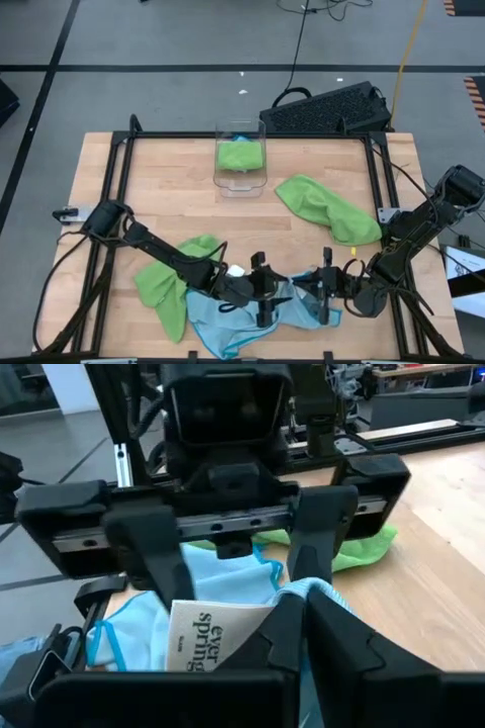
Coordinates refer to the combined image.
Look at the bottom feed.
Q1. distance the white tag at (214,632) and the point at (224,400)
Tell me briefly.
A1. approx 96 mm

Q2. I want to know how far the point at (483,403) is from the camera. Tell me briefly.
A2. Estimated at 2506 mm.

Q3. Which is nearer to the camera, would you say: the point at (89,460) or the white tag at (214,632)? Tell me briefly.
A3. The white tag at (214,632), by the look of it.

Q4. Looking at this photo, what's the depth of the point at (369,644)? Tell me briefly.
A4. About 66 mm from the camera.

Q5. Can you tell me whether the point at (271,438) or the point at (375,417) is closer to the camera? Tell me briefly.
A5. the point at (271,438)

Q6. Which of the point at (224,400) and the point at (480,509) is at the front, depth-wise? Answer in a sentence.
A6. Pretty sure it's the point at (224,400).

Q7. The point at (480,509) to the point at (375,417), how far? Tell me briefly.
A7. About 1807 mm apart.

